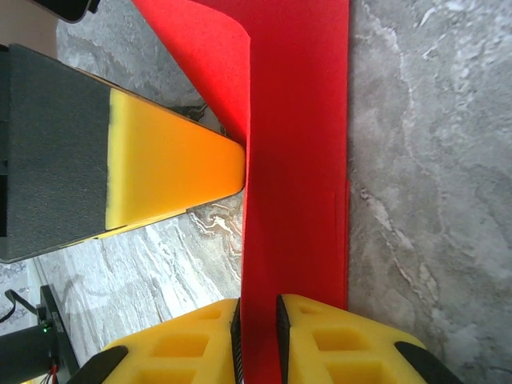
planar end effector move to the red sheet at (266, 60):
0.1 inches right and 2.7 inches up
the red sheet z distance from camera:
3.2 inches
